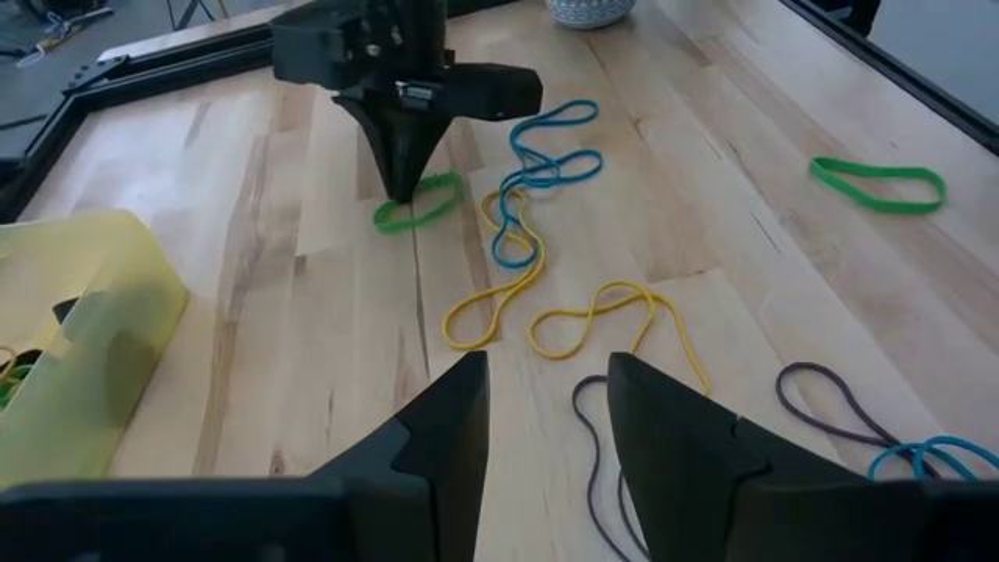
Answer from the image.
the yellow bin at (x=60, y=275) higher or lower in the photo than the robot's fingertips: higher
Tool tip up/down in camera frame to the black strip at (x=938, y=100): up
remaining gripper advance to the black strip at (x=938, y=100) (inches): 10.7
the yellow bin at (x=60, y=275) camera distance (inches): 13.4
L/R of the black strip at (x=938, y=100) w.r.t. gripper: right
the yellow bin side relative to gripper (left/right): left
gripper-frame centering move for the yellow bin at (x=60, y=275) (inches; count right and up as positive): (-12.3, -2.1)
